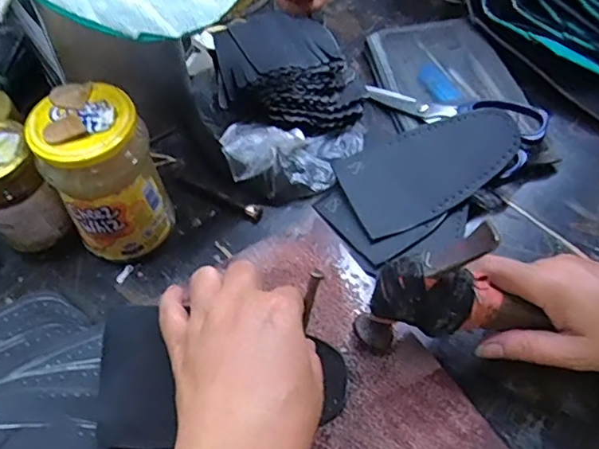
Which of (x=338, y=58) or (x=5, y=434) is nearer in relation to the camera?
(x=5, y=434)

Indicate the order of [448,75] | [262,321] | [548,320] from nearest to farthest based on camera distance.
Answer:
[262,321], [548,320], [448,75]

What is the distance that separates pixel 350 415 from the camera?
1.181 feet

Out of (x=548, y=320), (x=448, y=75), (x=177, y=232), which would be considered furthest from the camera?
(x=448, y=75)

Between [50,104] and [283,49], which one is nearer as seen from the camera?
[50,104]

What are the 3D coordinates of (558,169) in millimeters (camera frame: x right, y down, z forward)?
(232, -50, 496)

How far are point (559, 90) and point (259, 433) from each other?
44.8 cm

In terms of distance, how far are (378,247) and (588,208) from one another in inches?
7.32

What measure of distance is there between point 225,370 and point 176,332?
53 mm

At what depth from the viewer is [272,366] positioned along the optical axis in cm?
26.2

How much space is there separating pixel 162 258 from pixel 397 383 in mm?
216

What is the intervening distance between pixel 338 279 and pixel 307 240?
4.2cm

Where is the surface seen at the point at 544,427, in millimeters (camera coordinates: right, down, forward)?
(165, 136, 371)

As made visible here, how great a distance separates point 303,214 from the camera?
47.7 cm

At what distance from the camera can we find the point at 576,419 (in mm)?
375

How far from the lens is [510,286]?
13.89 inches

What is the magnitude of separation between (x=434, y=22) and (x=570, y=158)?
20.2cm

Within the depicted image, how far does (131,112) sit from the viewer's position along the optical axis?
372mm

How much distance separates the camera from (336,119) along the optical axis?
1.607 feet

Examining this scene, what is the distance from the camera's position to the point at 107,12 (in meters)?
0.32

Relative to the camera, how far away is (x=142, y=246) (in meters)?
0.44

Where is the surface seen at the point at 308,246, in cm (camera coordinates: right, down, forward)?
(0.7, 1.7, 43.3)

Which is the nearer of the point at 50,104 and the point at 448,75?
the point at 50,104
